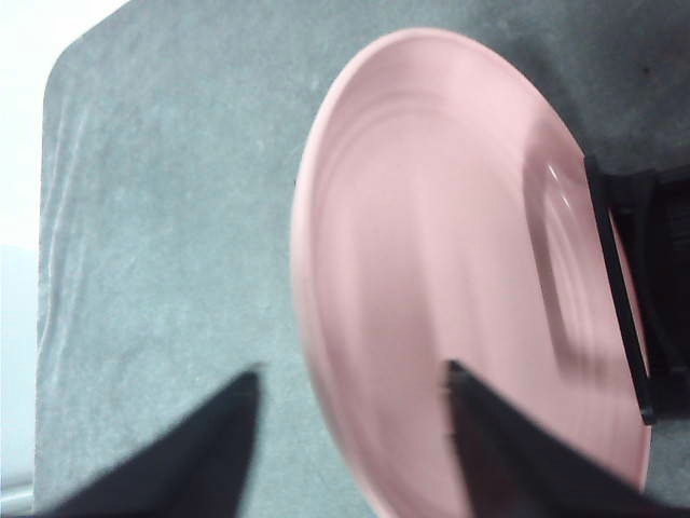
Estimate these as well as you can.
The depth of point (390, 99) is 16.7 centimeters.
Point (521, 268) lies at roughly 22.1 centimeters from the camera.
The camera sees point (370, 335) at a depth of 14.9 centimeters.
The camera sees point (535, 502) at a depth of 7.3 centimeters.
